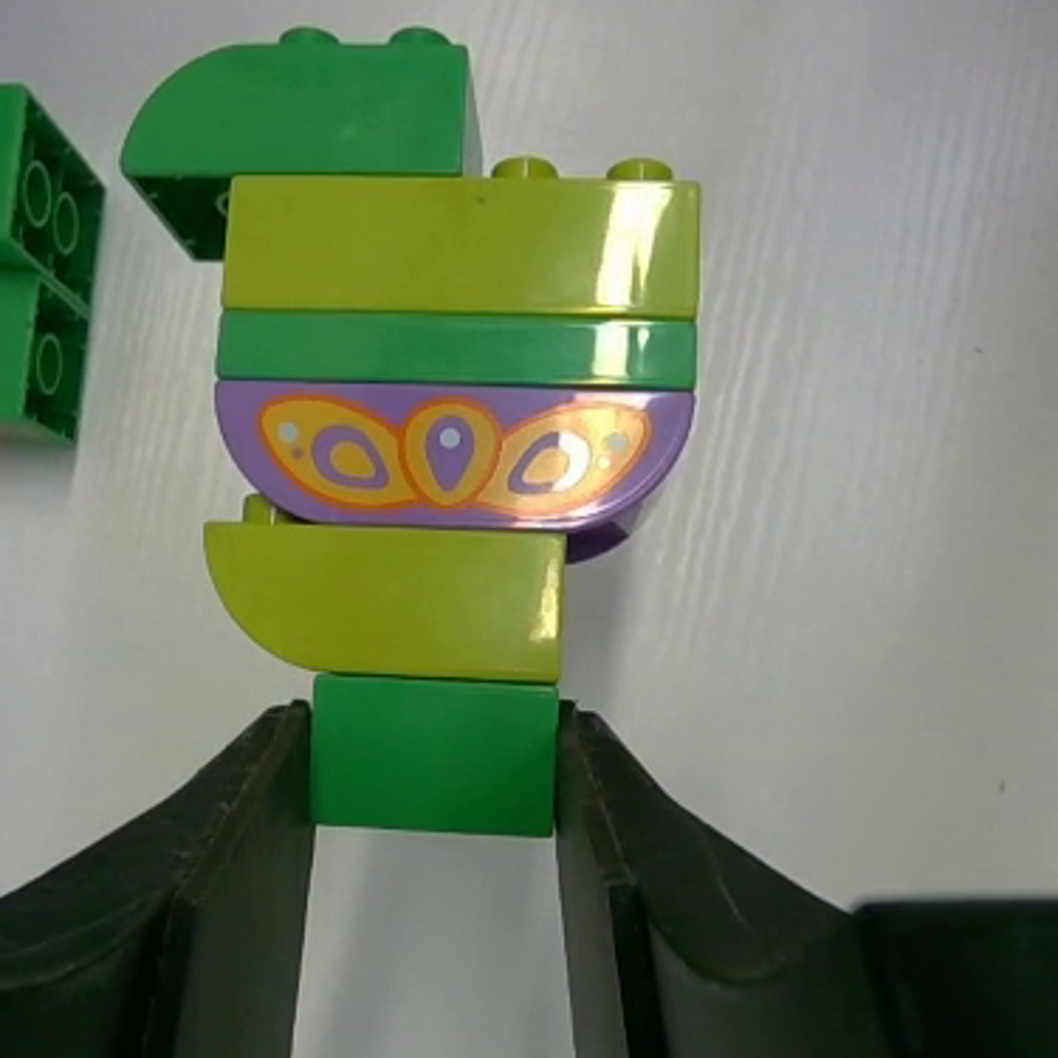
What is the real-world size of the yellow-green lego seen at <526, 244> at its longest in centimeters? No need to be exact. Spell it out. Six centimetres
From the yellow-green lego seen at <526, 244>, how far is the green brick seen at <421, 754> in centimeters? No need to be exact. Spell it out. Seven centimetres
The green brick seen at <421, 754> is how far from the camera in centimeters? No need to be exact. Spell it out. Fourteen centimetres
